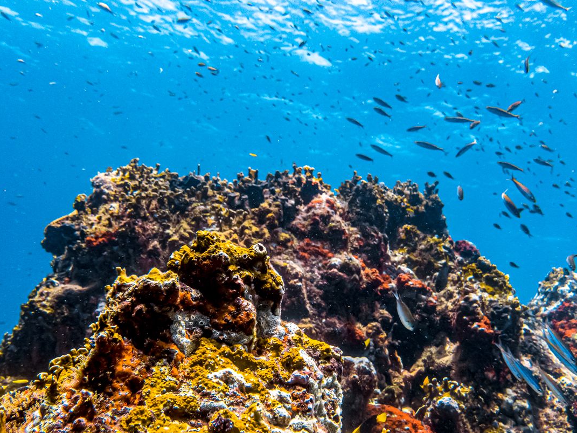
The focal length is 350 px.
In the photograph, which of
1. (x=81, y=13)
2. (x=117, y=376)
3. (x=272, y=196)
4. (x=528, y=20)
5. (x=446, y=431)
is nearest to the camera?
(x=117, y=376)

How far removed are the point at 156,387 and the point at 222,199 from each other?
662cm

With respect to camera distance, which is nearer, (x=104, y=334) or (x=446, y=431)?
(x=104, y=334)

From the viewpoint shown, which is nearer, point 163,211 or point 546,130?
point 163,211

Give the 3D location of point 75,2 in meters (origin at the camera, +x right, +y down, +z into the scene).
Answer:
(-18.34, -18.14, 30.67)

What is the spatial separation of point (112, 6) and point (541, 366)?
36789 mm

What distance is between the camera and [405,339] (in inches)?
308

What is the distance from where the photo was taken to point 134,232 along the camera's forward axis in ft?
24.4

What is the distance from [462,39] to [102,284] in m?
29.5

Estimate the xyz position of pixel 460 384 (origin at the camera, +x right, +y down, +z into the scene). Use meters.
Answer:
(3.31, 3.27, 6.62)

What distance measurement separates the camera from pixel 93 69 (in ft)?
144

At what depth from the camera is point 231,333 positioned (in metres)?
2.94

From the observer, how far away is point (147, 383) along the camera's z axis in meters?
2.35

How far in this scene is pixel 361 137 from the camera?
46095mm

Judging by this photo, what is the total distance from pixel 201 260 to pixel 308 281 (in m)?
4.41

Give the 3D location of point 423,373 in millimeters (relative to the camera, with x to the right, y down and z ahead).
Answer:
(2782, 3285, 7074)

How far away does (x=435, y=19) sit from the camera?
25.7 metres

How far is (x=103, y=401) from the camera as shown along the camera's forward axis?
2.20 meters

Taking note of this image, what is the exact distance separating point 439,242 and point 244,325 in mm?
8766

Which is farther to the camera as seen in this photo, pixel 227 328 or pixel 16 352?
pixel 16 352

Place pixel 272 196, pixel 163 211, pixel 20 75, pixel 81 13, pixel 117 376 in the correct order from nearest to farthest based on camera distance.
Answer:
pixel 117 376 → pixel 163 211 → pixel 272 196 → pixel 81 13 → pixel 20 75

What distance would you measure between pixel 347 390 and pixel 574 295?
1289 cm

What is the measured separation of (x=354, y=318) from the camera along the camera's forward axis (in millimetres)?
7070
